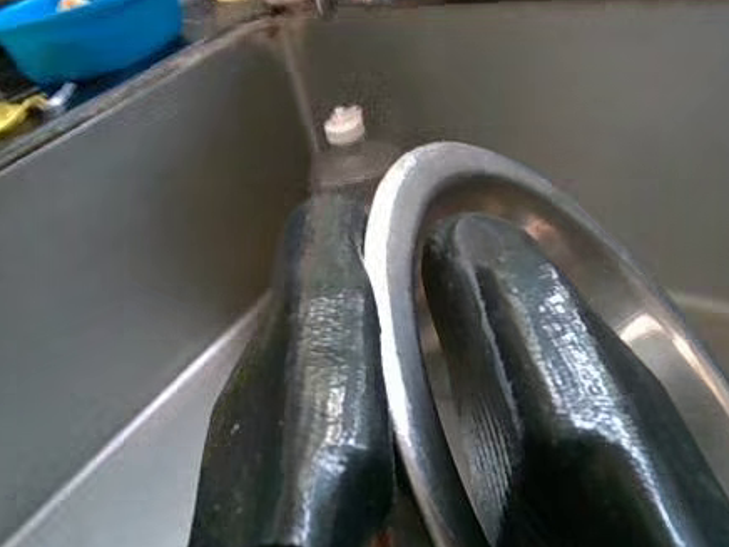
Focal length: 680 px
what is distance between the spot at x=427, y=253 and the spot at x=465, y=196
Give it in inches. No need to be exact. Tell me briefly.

Best guess: 2 inches.

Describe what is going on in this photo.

A gripper with two dark, shiny fingers is reaching into a metal sink and has the rim of a steel bowl between its fingers. A clear container with a white cap stands further back in the sink. A blue plastic container and some yellow items sit outside the sink at the upper left.

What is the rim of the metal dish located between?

The two gripper fingers

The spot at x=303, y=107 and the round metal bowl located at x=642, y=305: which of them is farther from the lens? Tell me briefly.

The spot at x=303, y=107, by depth.

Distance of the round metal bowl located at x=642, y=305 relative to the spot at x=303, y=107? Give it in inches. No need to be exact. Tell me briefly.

Best guess: 17 inches.

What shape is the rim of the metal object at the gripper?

Its rim is curved and rounded.

